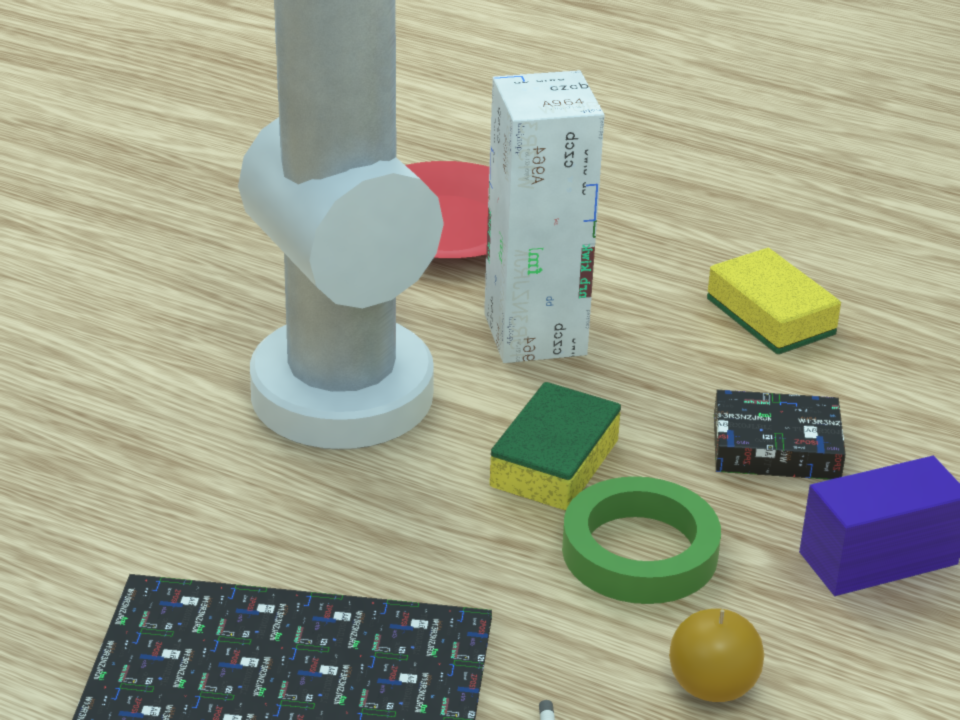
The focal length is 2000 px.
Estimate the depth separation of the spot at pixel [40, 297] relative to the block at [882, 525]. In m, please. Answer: 0.30 metres
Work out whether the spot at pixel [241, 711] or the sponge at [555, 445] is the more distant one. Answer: the sponge at [555, 445]
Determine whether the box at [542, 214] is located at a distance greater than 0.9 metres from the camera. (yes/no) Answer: yes
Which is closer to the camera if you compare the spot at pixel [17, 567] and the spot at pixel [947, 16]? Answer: the spot at pixel [17, 567]
